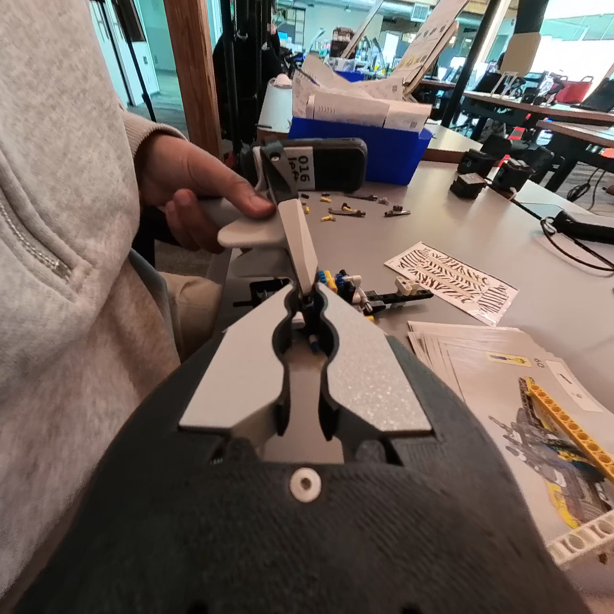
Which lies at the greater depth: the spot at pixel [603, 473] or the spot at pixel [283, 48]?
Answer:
The spot at pixel [283, 48]
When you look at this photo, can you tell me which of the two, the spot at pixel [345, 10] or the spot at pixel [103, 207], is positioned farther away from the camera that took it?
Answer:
The spot at pixel [345, 10]
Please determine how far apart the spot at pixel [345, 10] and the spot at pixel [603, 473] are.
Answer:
712.8 cm
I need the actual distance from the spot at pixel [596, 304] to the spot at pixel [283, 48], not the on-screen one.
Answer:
285.5 cm
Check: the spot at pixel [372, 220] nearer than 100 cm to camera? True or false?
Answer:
True
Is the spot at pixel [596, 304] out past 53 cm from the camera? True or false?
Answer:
False
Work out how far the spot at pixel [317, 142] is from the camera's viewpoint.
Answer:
24.1 cm
